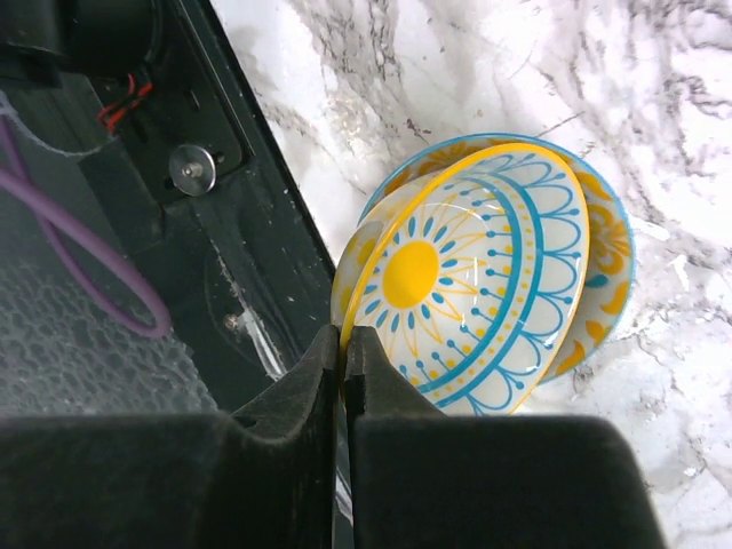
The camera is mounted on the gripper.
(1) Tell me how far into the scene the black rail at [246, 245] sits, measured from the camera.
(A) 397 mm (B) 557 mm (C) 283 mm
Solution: C
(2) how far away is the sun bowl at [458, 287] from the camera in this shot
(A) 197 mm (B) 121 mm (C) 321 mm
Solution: A
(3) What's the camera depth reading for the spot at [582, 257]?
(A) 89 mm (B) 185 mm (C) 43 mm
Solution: B
